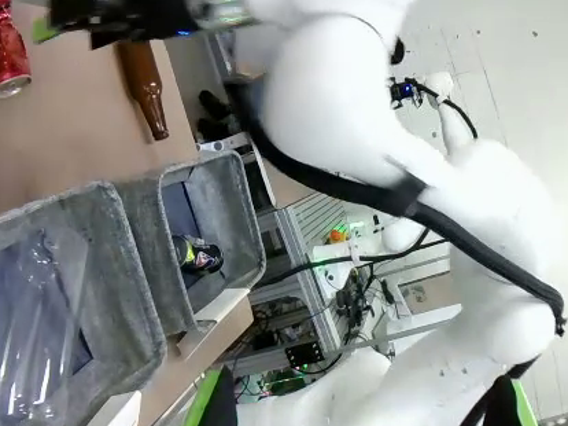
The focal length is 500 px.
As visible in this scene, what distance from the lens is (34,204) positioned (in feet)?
1.33

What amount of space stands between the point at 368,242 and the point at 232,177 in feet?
5.39

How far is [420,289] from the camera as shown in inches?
111.15

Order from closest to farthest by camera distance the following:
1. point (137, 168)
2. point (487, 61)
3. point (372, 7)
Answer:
point (372, 7), point (137, 168), point (487, 61)

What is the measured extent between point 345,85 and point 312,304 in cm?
167.0

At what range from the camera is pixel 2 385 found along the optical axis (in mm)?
413

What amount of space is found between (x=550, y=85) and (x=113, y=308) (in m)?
3.15

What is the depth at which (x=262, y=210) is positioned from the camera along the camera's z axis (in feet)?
6.29

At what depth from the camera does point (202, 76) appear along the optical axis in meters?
3.18

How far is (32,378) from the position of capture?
0.45m

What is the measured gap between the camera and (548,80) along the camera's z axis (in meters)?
2.85

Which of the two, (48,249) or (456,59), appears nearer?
(48,249)

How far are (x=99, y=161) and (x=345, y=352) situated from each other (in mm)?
1561

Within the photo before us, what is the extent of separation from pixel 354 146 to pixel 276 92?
0.230 ft

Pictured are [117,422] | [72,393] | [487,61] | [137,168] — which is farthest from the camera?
[487,61]

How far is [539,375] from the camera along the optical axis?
325.7 centimetres

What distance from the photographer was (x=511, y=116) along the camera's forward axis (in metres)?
3.00

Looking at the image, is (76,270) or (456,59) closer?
(76,270)

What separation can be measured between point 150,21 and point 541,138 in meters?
3.13

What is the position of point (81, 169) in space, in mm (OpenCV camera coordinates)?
(-274, -63, 638)

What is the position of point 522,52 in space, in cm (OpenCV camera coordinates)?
(151.8, -108.2, 288.3)

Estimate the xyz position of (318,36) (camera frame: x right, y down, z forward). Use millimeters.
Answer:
(25, -136, 366)

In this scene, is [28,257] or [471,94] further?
[471,94]
